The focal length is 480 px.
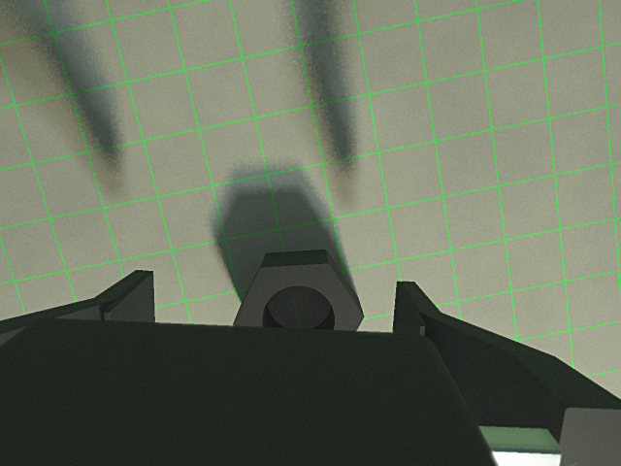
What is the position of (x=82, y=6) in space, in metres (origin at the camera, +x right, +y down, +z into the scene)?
(-0.076, -0.076, 0.160)

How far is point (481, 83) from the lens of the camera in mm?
165

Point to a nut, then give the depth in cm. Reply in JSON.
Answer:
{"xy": [303, 274], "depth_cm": 15.7}

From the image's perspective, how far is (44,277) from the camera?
0.178 meters

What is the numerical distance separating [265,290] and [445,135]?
3.27 inches

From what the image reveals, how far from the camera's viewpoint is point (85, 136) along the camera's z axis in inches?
6.63

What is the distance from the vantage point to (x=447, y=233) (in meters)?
0.176

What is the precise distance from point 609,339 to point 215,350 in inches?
7.16

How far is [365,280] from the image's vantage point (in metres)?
0.179

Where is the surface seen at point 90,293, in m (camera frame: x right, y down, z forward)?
(-0.083, 0.023, 0.180)

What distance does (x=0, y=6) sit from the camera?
0.524 ft

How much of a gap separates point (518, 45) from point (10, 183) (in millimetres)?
185

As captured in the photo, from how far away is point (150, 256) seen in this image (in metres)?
0.177

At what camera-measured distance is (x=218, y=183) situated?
172 mm

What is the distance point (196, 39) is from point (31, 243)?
95 millimetres
